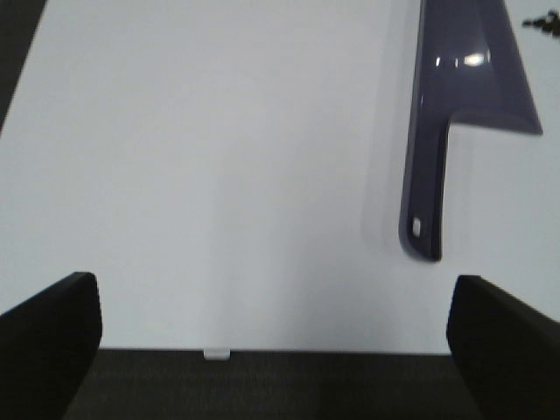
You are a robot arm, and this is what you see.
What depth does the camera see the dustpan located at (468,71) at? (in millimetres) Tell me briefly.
In camera coordinates, the dustpan located at (468,71) has a depth of 407 mm.
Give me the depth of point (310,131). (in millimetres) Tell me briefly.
The estimated depth of point (310,131) from the camera is 391 mm.
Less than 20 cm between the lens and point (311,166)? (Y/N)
N
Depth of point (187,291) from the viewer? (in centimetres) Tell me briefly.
Point (187,291) appears at a camera distance of 34 cm.
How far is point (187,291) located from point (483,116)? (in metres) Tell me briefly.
The distance from point (187,291) to point (483,116) is 0.30 m.
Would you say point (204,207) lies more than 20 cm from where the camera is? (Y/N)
Y
